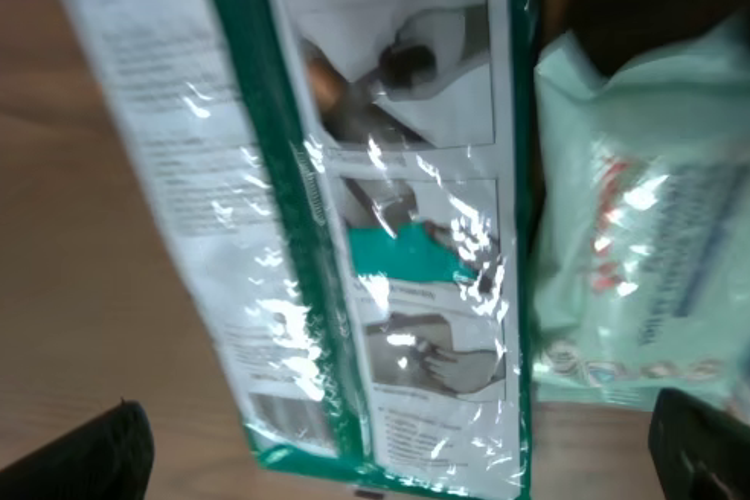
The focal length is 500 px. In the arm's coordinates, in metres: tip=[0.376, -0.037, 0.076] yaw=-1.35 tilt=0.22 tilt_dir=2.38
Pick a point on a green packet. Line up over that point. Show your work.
Green packet: pixel (319, 104)
Where the gripper would land: (432, 256)
Gap right in the image ≈ -0.035 m
Gap up in the image ≈ 0.043 m
Image right, in the arm's axes = (cos(yaw), sin(yaw)) = (cos(-1.35), sin(-1.35)) = (0.219, -0.976)
Image up, in the arm's axes = (-sin(yaw), cos(yaw)) = (0.976, 0.219)
Move = gap right · image right + gap up · image up = -0.035 · (0.219, -0.976) + 0.043 · (0.976, 0.219) = (0.034, 0.044) m
Target = tip + move = (0.376, -0.037) + (0.034, 0.044) = (0.410, 0.007) m
Distance to move = √(0.034² + 0.044²) = 0.056 m
Already lined up (within 0.02 m)? 0.056 ≥ 0.02, so no
